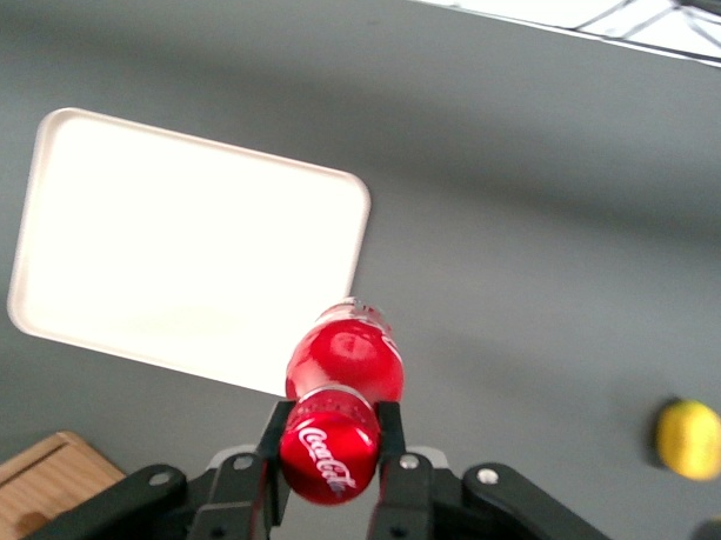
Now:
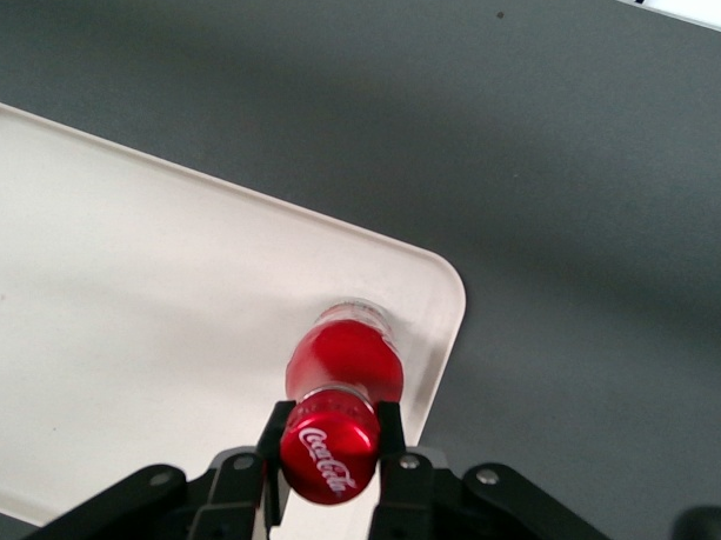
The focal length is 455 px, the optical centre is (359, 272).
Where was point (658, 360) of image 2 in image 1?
[486, 228]
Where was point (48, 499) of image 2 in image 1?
[130, 347]
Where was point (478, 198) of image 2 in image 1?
[367, 139]
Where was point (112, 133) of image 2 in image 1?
[141, 121]
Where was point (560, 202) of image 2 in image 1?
[417, 137]
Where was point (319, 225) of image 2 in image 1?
[273, 165]
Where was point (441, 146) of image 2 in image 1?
[342, 110]
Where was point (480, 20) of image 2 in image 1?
[358, 29]
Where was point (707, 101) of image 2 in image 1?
[501, 66]
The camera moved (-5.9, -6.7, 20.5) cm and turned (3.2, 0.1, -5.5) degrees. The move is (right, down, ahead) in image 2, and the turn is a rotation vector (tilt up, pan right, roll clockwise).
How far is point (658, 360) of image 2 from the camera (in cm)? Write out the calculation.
In image 1: (486, 228)
Lens distortion: small
Without the rotation = (486, 228) rotated by (-3.2, -0.1, 5.5) degrees = (487, 266)
Parallax in x = 487 − 658 = -171 px
Pixels from centre = 487 − 359 = 128 px
Depth = (focal length × move right − pixels from centre × move ahead) ÷ parallax = (455 × (-5.9) − 128 × 20.5) ÷ (-171) = (-2684.5 − 2624) ÷ (-171) = -5308.5 ÷ (-171) = 31.0 cm
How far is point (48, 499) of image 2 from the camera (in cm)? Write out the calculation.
In image 1: (130, 347)
Lens distortion: small
Without the rotation = (130, 347) rotated by (-3.2, -0.1, 5.5) degrees = (119, 351)
Parallax in y = 351 − 499 = -148 px
Pixels from centre = 351 − 272 = 79 px
Depth = (focal length × move down − pixels from centre × move ahead) ÷ parallax = (455 × (-6.7) − 79 × 20.5) ÷ (-148) = (-3048.5 − 1619.5) ÷ (-148) = -4668 ÷ (-148) = 31.5 cm
